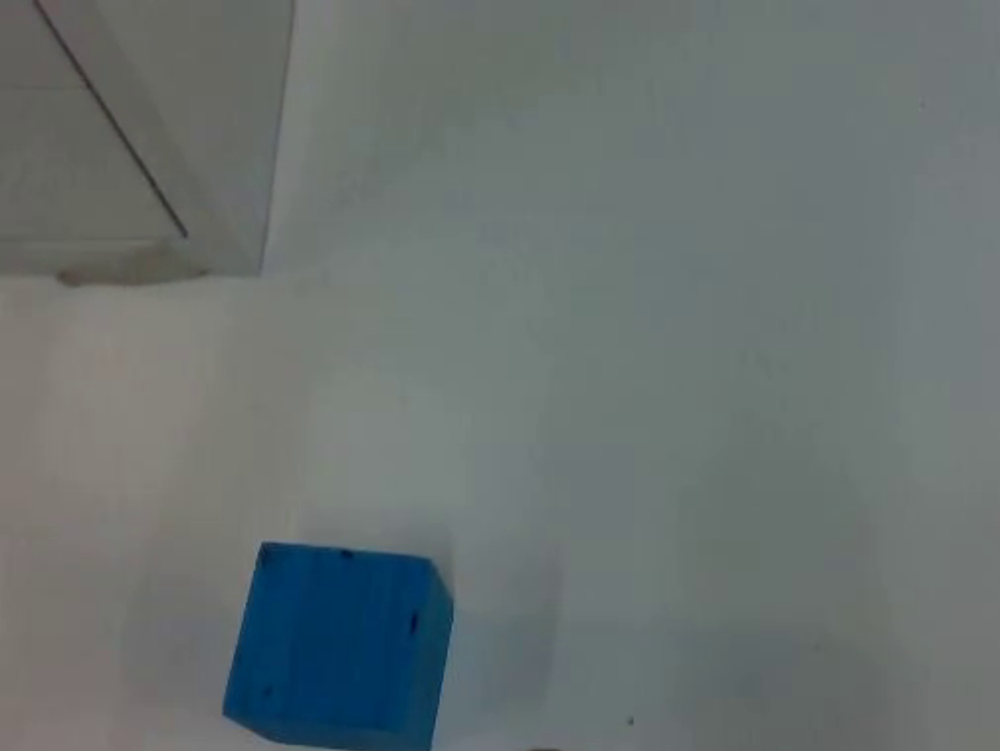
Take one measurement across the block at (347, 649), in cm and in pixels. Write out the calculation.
Physical span ≈ 6.5 cm
Edge pixels: (238, 637), (446, 660)
Span in the image = √((446 − 238)² + (660 − 637)²) = 209 px
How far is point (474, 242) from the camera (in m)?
0.446
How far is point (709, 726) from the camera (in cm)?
37.7
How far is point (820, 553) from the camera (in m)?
0.397
